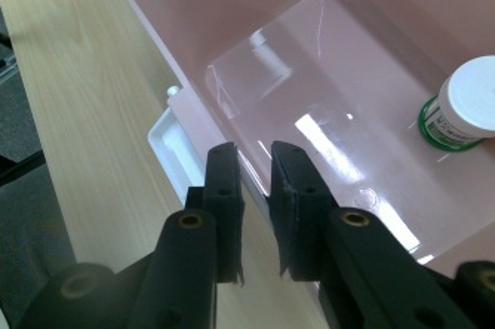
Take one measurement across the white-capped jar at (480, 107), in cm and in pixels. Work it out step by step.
Real size ~ 4.1 cm
Edge pixels: (464, 62), (491, 137)
Size in pixels = sqrt((491 - 464)**2 + (137 - 62)**2) = 80 px
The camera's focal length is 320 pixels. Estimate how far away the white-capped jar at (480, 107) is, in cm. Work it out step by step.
Depth = focal length * real size / size in pixels = 320 * 4.1 / 80 = 16.4 cm
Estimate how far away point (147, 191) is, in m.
0.255
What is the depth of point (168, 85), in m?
0.275
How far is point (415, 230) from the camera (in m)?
0.202
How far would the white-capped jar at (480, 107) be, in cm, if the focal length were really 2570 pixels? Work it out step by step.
Depth = focal length * real size / size in pixels = 2570 * 4.1 / 80 = 131.7 cm
